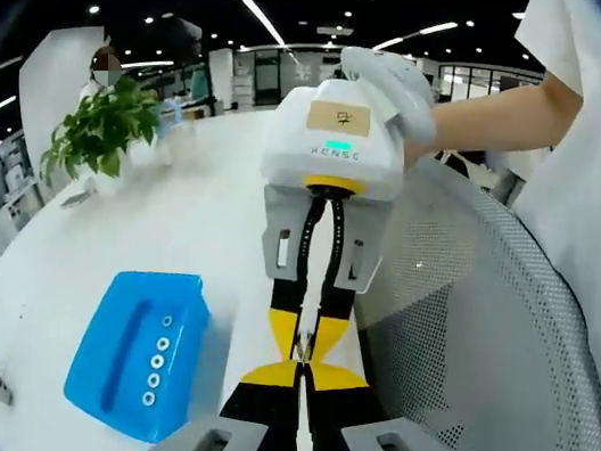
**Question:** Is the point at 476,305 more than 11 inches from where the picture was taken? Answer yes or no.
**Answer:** No.

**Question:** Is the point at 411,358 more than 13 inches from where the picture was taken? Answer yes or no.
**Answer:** No.

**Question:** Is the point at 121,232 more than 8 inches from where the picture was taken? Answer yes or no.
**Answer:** Yes.

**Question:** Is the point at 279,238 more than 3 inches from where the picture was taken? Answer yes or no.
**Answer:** Yes.

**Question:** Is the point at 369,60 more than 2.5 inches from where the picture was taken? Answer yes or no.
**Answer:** Yes.

